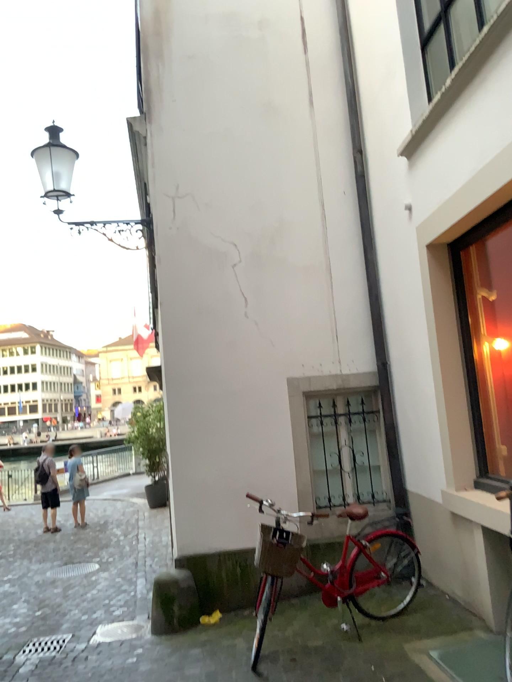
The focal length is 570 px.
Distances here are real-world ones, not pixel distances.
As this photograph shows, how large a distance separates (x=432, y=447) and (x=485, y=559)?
1003mm

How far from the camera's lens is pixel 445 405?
4465mm

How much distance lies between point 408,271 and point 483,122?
1.59 meters

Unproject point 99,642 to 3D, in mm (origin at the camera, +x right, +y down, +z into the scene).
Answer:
(-1230, 2432, 4496)

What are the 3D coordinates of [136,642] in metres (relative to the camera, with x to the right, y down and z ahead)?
(-0.92, 2.40, 4.44)

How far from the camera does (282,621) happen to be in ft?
14.5

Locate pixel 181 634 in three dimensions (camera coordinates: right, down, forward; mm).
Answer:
(-578, 2364, 4488)

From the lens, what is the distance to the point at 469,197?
12.2 feet

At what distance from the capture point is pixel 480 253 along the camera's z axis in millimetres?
4477

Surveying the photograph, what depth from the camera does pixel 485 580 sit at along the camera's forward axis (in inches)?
152

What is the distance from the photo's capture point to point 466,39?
4.13m

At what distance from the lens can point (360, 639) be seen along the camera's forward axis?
396cm

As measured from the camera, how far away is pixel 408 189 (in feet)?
15.5

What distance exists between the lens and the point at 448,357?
177 inches
